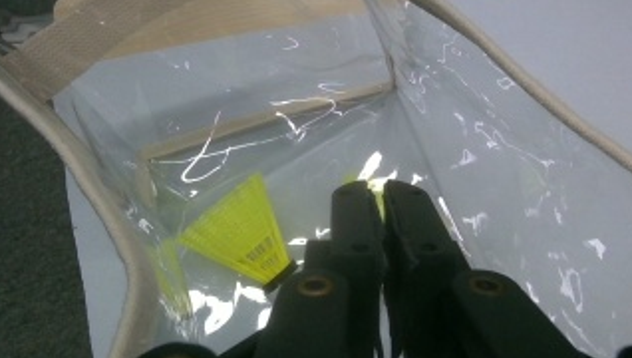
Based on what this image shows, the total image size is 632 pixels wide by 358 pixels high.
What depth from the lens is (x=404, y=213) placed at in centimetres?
9.1

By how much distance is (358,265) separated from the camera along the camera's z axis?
0.079 m

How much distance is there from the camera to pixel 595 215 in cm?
31.7

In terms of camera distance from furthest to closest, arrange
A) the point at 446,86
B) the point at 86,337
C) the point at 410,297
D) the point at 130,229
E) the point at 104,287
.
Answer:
the point at 86,337, the point at 446,86, the point at 104,287, the point at 130,229, the point at 410,297

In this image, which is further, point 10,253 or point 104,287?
point 10,253

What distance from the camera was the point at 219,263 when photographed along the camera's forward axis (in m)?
0.281

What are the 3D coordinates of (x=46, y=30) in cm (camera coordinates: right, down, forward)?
(-12.4, -6.8, 20.3)

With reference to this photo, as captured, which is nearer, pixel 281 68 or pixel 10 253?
pixel 281 68

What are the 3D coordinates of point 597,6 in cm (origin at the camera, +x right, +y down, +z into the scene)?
(26.6, -16.3, 39.7)

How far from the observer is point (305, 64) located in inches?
13.49

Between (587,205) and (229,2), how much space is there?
0.329 meters

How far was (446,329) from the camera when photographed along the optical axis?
74 mm

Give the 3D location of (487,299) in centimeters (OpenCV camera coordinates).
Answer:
(2.7, 1.9, 6.7)

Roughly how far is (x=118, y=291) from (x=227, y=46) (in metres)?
0.197

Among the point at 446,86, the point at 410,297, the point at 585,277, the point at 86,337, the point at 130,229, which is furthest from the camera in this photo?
the point at 86,337

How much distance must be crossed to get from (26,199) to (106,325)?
94.7 centimetres

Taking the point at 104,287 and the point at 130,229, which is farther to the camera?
the point at 104,287

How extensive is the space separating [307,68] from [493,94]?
0.155m

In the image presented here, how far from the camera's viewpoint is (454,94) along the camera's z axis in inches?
13.69

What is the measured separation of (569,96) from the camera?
1.169 ft

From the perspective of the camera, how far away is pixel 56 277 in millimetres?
976

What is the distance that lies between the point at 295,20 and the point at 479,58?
16.0cm

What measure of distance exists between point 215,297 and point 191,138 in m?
0.113
